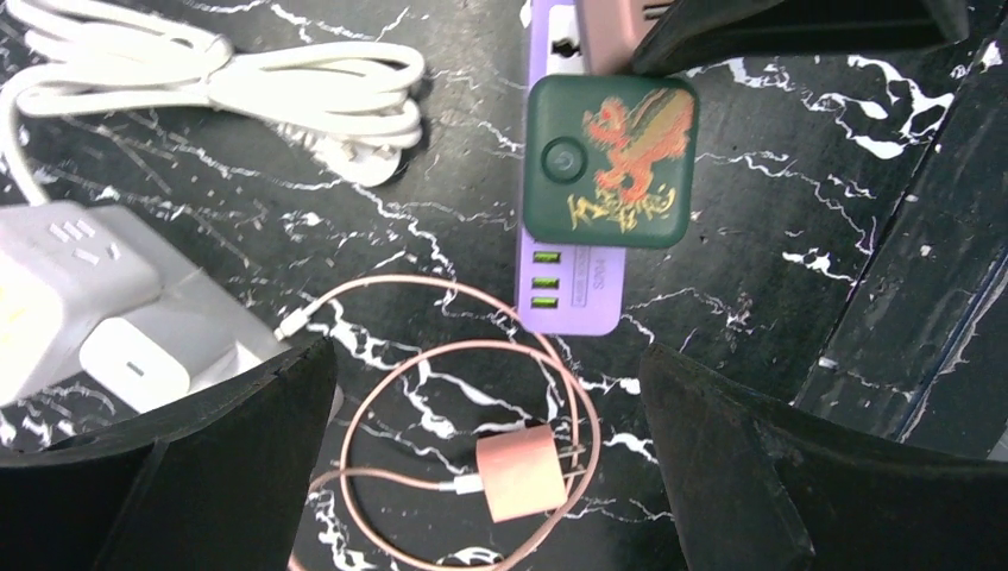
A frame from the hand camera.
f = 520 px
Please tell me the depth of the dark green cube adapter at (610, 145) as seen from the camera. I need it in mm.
168
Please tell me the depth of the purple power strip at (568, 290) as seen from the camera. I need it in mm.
241
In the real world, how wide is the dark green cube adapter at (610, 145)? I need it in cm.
5.4
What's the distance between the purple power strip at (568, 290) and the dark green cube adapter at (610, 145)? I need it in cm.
8.7
